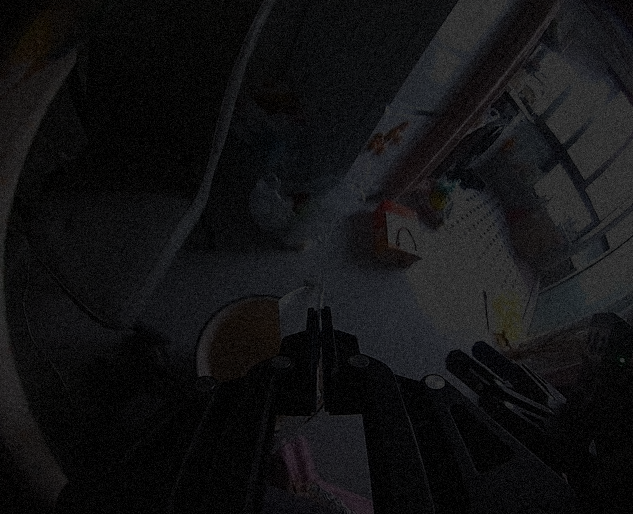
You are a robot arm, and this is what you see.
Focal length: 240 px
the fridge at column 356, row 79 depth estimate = 61.8 cm.
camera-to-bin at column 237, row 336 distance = 55.8 cm.
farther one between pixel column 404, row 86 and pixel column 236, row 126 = Pixel column 236, row 126.
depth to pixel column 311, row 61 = 70.5 cm.
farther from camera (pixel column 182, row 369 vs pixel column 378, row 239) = Pixel column 378, row 239.
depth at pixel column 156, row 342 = 61.0 cm.
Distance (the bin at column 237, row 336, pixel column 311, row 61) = 95.6 cm.
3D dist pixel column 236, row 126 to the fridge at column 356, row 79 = 46.6 cm.
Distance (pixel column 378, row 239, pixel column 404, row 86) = 67.8 cm.
